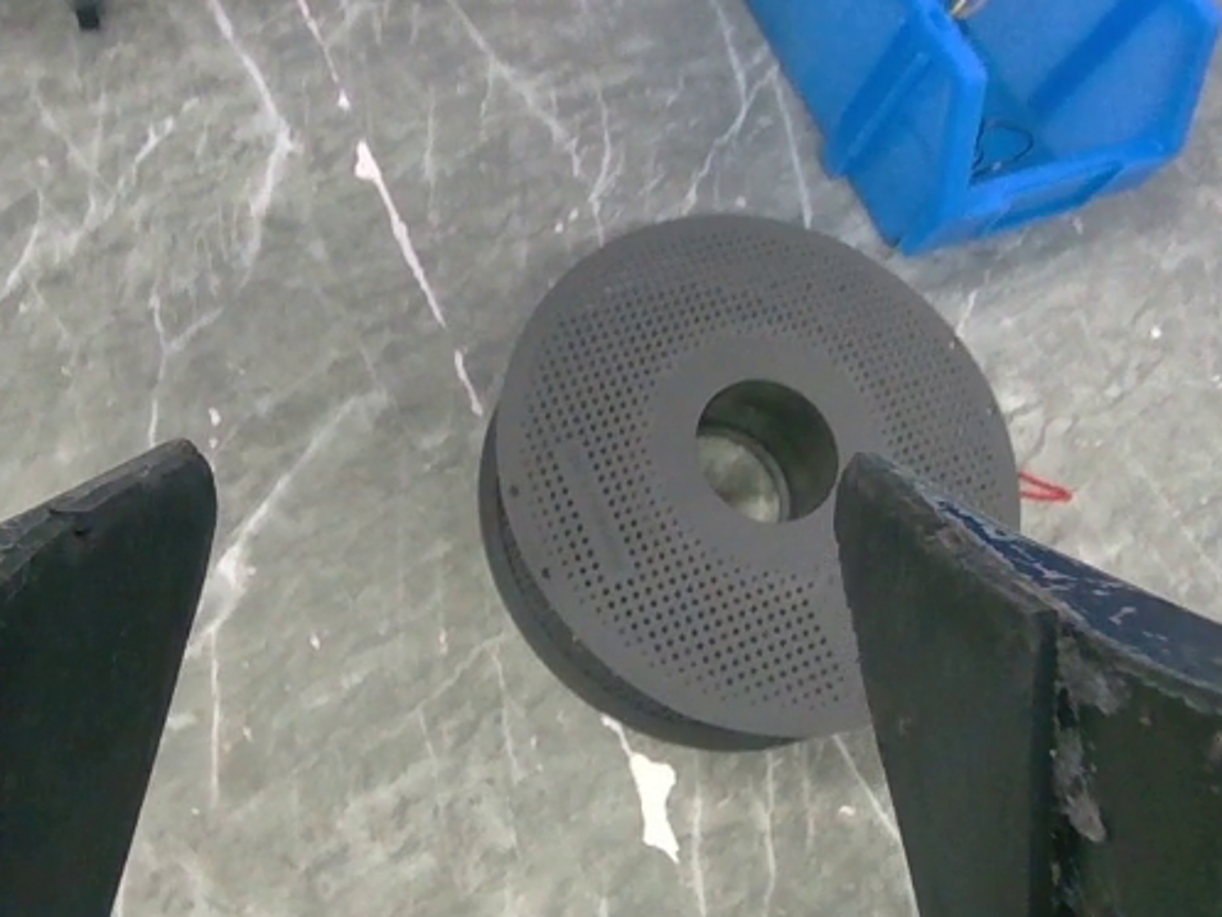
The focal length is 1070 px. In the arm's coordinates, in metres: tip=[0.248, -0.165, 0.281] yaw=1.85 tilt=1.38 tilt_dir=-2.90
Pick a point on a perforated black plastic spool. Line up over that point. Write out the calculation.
Perforated black plastic spool: pixel (716, 303)
Where the gripper would land: (391, 734)
Offset right in the image ≈ 0.106 m
Offset up in the image ≈ 0.153 m
Image right, in the arm's axes = (cos(yaw), sin(yaw)) = (cos(1.85), sin(1.85)) = (-0.276, 0.961)
Image up, in the arm's axes = (-sin(yaw), cos(yaw)) = (-0.961, -0.276)
Move = offset right × image right + offset up × image up = 0.106 × (-0.276, 0.961) + 0.153 × (-0.961, -0.276) = (-0.176, 0.060) m
Target = tip + move = (0.248, -0.165) + (-0.176, 0.060) = (0.072, -0.105) m
Distance to move = √((-0.176)² + 0.060²) = 0.186 m
Lined up already (within 0.02 m)? 0.186 ≥ 0.02, so no
